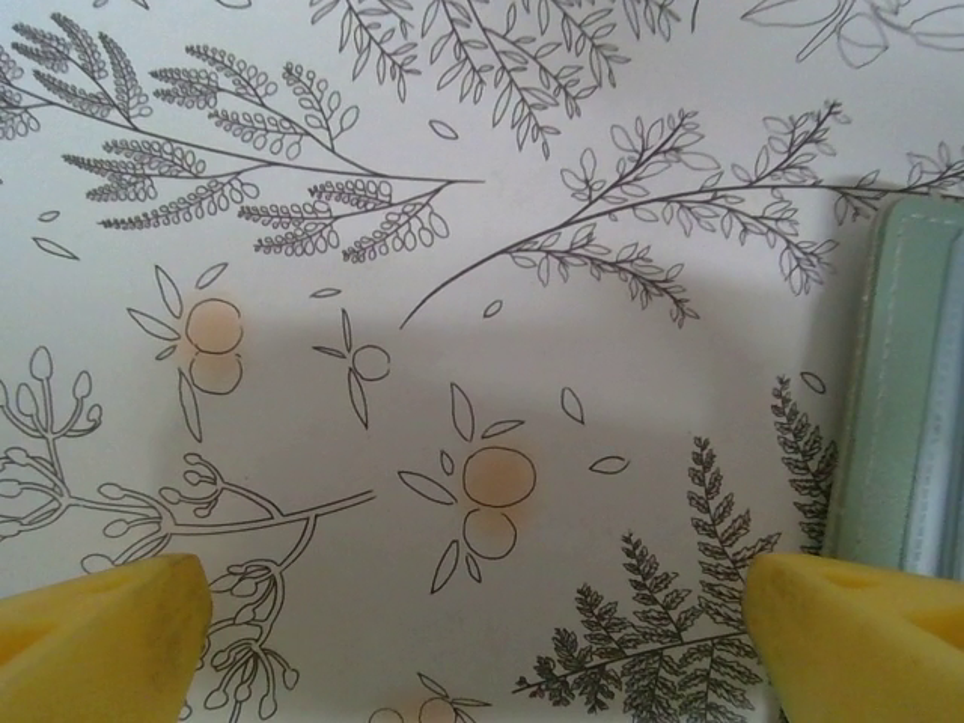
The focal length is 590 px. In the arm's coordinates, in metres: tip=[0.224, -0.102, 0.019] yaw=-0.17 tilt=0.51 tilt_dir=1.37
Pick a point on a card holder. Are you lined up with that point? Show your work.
Card holder: at (912, 377)
Where the gripper would land: (497, 560)
Gap right in the image ≈ 0.069 m
Gap up in the image ≈ 0.031 m
Image right, in the arm's axes = (cos(yaw), sin(yaw)) = (cos(-0.17), sin(-0.17)) = (0.986, -0.169)
Image up, in the arm's axes = (-sin(yaw), cos(yaw)) = (0.169, 0.986)
Move = gap right × image right + gap up × image up = 0.069 × (0.986, -0.169) + 0.031 × (0.169, 0.986) = (0.073, 0.019) m
New position = tip + move = (0.224, -0.102) + (0.073, 0.019) = (0.297, -0.083) m
Length of the move = √(0.073² + 0.019²) = 0.075 m
Lined up (within 0.02 m)? 0.075 ≥ 0.02, so no
